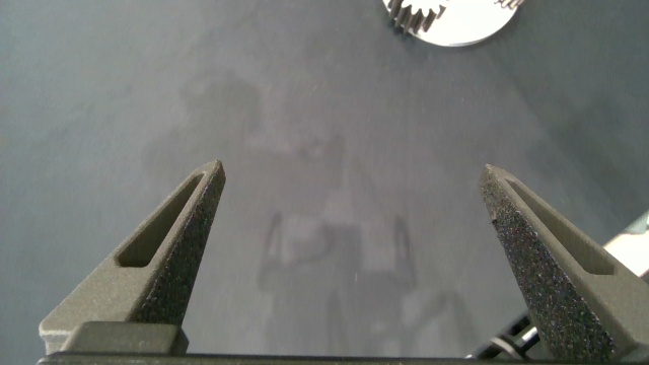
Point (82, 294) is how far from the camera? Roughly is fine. Roughly 7 centimetres.
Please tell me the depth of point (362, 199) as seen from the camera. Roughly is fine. Around 29 centimetres.
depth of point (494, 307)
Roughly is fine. That's 28 centimetres.
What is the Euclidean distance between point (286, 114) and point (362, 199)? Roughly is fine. The distance is about 10 centimetres.
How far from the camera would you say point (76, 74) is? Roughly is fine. Estimated at 29 centimetres.
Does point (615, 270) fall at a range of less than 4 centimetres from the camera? No.
